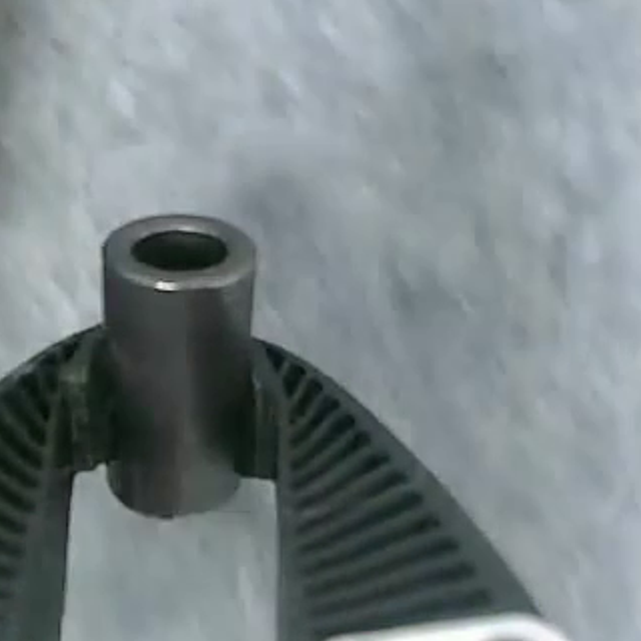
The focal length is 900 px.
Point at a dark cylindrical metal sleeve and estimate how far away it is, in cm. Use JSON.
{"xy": [175, 315], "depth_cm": 10.2}
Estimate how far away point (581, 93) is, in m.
0.188
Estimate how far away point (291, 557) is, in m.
0.087
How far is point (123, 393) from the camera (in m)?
0.111
